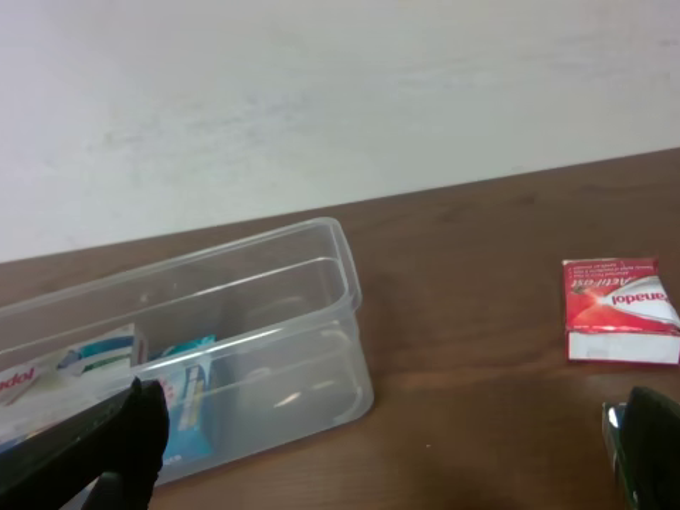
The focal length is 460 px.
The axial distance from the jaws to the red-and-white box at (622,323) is 0.18 metres.
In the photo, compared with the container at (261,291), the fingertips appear lower.
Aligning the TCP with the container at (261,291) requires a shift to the left.
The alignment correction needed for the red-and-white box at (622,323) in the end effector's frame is 0.15 metres right and 0.09 metres down.
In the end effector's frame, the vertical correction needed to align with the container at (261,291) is 0.11 metres down.
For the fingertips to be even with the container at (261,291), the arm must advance 0.25 metres.
